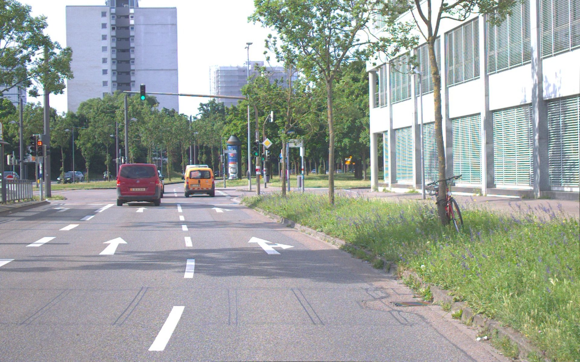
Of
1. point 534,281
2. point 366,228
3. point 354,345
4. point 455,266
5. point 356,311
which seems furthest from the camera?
point 366,228

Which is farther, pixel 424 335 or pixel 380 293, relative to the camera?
pixel 380 293

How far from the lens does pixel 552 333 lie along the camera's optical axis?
8437 mm

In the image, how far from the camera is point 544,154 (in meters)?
31.9

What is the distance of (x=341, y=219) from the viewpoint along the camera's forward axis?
25028 millimetres

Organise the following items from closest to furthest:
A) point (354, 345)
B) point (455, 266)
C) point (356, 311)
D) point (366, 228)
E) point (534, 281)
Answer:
point (354, 345) → point (534, 281) → point (356, 311) → point (455, 266) → point (366, 228)

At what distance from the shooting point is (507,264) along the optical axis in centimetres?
1306

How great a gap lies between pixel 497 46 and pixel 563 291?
1099 inches

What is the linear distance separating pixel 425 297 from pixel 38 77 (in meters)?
33.2

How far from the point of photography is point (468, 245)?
50.2 feet

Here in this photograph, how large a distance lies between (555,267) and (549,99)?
21456 millimetres

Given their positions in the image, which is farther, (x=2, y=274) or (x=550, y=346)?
(x=2, y=274)

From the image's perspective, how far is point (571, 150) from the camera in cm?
3056

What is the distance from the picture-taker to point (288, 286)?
1387cm

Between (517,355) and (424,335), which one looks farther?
(424,335)

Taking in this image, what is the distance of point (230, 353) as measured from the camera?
872 cm

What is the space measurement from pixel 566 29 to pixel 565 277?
21350 mm

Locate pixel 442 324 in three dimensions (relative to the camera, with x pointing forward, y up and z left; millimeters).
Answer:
(10474, -1485, -1564)

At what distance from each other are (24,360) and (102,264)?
8.40 m

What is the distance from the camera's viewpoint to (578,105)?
1186 inches

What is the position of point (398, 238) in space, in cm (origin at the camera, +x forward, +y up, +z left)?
(1836, -108, -196)

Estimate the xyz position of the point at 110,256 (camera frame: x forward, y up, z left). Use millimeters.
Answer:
(18033, -1380, 3103)

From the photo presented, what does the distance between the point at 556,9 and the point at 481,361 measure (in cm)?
2472
